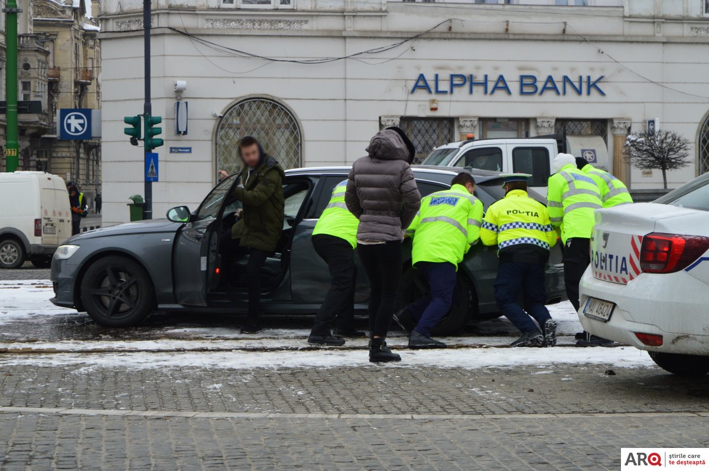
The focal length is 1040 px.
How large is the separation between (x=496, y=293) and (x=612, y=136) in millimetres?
19296

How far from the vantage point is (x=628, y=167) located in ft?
88.5

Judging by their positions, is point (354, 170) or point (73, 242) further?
point (73, 242)

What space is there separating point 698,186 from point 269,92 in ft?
65.7

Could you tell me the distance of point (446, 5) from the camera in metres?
26.2

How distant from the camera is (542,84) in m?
26.6

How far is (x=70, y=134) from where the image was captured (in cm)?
2483

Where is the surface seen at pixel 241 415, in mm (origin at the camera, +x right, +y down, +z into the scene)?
(-644, 1030, 5961)

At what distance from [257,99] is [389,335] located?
1742 cm

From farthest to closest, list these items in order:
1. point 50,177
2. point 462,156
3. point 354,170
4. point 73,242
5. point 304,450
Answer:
point 50,177
point 462,156
point 73,242
point 354,170
point 304,450

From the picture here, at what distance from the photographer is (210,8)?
25953 mm

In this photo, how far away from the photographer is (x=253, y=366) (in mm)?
7535

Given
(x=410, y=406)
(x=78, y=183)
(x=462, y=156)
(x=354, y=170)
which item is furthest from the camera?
(x=78, y=183)

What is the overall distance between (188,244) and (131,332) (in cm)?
100

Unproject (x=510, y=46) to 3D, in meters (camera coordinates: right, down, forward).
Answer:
(3.95, -4.79, 26.45)

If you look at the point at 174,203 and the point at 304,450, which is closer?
the point at 304,450

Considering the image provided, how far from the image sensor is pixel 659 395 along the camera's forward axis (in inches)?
257

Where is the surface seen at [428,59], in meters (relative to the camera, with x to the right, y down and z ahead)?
(1.87, -4.45, 26.28)

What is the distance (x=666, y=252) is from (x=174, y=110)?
68.7ft

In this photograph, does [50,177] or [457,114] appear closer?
[50,177]

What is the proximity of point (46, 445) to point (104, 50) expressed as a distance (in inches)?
909

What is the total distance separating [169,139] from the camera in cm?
2592

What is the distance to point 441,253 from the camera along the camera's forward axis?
8.60 metres
